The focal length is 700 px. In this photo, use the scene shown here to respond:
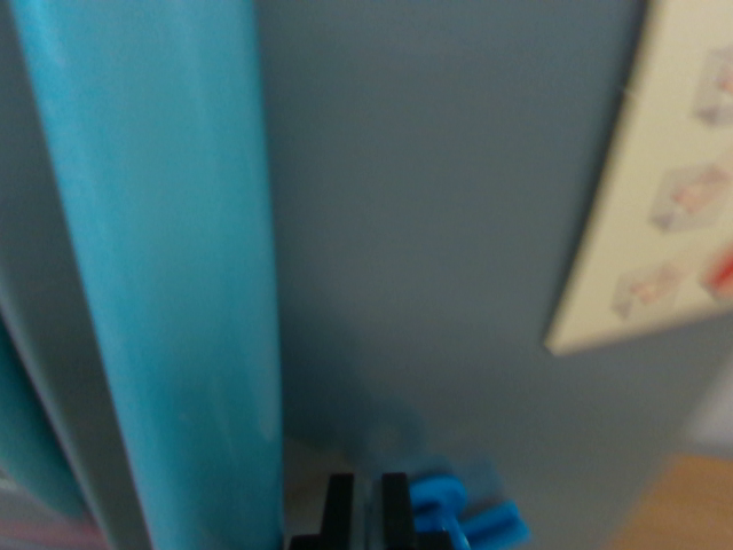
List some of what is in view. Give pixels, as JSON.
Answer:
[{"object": "cream sticker", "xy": [664, 183]}, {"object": "fridge door", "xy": [459, 229]}, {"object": "thick teal handle bar", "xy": [172, 264]}]

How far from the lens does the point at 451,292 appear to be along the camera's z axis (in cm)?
14.1

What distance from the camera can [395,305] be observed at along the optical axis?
140mm

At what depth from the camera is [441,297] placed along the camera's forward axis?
0.463ft

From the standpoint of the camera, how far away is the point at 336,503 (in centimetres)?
13.3

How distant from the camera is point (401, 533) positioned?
0.385ft

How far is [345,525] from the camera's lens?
0.403 ft

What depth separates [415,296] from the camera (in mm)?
139
